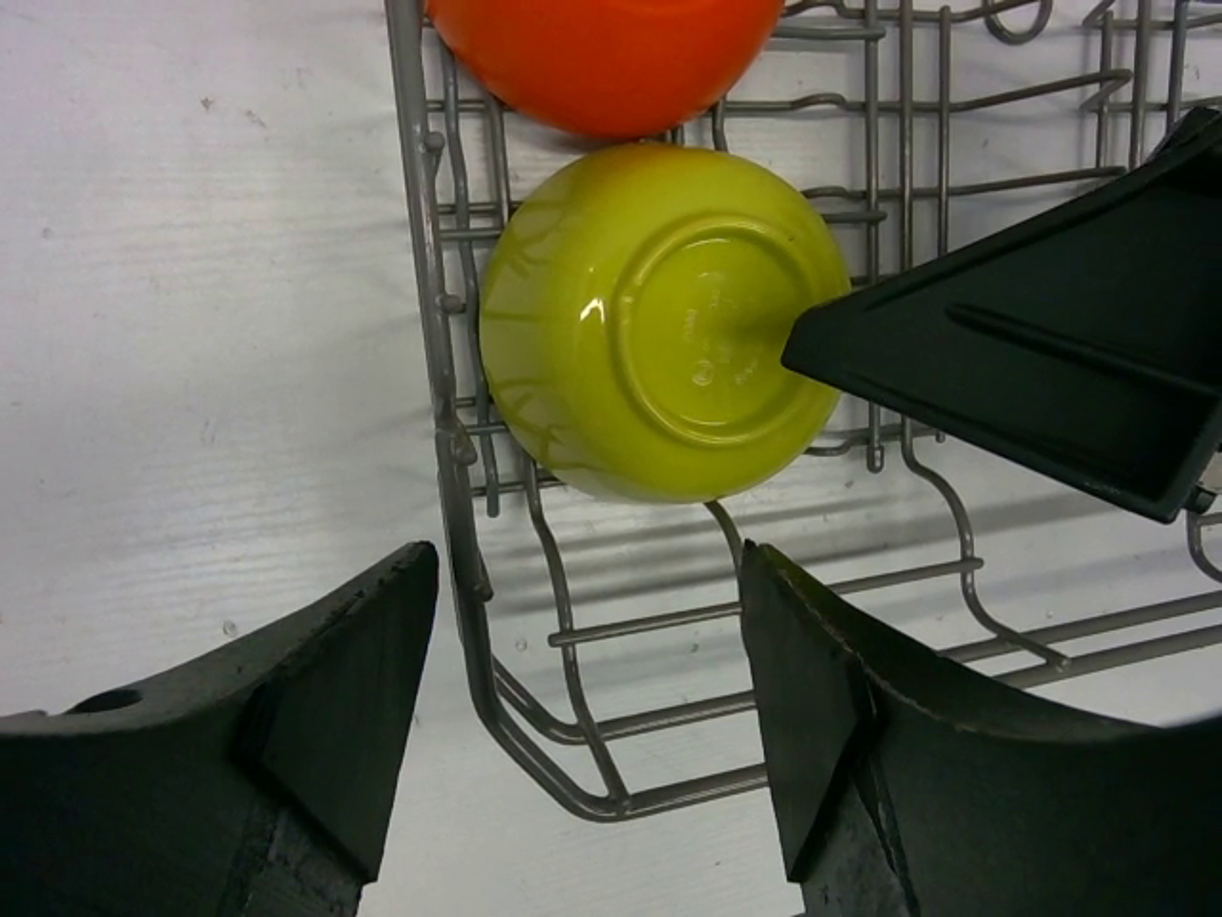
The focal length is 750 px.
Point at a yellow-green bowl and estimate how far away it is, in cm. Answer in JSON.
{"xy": [652, 277], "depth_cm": 18.6}
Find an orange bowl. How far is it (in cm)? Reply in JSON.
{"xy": [596, 67], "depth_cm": 19.3}
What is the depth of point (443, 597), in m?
0.248
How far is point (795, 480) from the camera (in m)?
0.277
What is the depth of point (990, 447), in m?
0.153
